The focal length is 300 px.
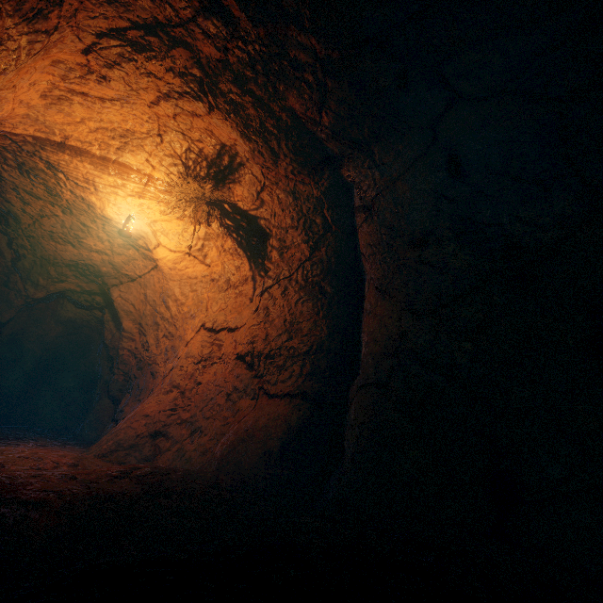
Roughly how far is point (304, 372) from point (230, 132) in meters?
3.66

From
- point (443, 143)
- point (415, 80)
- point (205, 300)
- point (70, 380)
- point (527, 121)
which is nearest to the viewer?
point (527, 121)

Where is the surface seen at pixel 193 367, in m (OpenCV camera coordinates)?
(-2.03, 1.25, 5.68)

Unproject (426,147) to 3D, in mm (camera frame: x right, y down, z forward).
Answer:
(1690, -2086, 4082)

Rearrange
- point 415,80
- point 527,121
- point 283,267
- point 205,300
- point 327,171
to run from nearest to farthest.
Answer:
point 527,121 < point 415,80 < point 327,171 < point 283,267 < point 205,300

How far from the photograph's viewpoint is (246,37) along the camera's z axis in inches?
130

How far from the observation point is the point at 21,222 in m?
6.88

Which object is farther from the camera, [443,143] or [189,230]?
[189,230]

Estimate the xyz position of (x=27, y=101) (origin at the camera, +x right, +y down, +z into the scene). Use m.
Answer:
(-4.00, -2.92, 4.40)

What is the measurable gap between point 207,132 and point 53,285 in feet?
20.3

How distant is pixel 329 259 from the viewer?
491 cm

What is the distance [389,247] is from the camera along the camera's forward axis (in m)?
4.32

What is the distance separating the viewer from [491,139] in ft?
12.1

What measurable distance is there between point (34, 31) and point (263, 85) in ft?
7.42

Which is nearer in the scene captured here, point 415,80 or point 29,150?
point 415,80

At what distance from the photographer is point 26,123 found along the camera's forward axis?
4922 millimetres

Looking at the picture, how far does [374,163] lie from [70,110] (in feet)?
15.9

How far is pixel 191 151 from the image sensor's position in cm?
527

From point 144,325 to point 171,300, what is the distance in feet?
4.37

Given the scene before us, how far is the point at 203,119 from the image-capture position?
4516 millimetres

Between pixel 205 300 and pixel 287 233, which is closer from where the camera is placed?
pixel 287 233

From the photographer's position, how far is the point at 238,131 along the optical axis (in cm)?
429

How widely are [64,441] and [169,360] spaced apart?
8.97 ft
